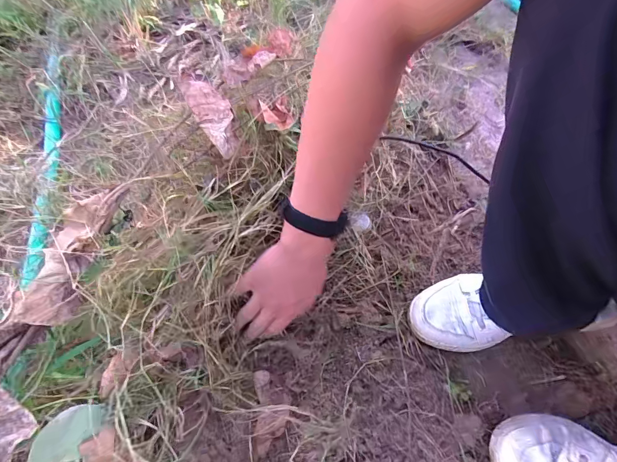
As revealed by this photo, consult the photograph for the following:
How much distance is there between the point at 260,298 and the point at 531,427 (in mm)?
376

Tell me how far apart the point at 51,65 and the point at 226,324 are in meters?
0.773

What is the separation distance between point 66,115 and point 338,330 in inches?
28.83

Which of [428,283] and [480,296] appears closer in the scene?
[480,296]

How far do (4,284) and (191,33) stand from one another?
2.400 feet

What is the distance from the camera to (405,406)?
46.5cm

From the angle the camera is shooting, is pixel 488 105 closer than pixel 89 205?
No

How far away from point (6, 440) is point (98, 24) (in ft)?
3.172

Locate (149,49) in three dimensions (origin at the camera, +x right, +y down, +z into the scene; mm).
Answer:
(-406, -465, 893)

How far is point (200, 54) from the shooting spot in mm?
898

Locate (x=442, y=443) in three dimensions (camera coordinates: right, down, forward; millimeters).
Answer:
(175, 279, 458)

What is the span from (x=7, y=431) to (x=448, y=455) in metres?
0.484

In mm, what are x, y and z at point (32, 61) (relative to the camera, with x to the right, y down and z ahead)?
(-690, -423, 872)

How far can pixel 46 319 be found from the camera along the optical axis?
13.55 inches

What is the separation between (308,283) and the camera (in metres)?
0.446

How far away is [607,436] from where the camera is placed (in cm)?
46.0

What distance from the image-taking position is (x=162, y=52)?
0.880 metres

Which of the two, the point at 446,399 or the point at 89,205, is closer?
the point at 89,205

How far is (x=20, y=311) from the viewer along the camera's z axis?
361 mm

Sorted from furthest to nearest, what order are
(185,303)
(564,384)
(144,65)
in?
(144,65), (564,384), (185,303)

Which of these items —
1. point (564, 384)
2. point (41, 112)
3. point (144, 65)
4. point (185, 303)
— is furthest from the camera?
point (144, 65)

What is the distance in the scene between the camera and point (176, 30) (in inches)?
36.18

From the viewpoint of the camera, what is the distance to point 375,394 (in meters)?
0.475
